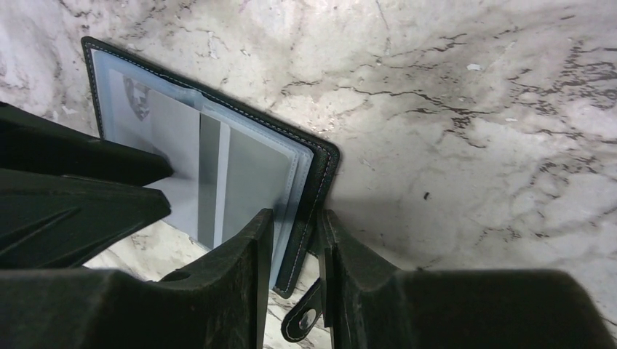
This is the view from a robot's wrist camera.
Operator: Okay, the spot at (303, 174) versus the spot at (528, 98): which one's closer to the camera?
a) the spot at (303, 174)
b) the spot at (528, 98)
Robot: b
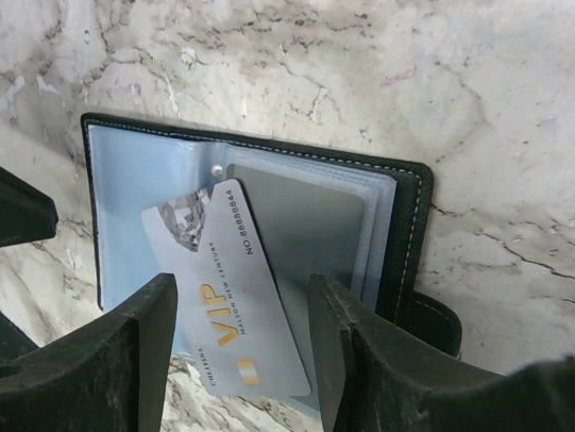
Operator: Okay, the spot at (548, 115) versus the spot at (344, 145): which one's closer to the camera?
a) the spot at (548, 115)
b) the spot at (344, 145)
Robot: a
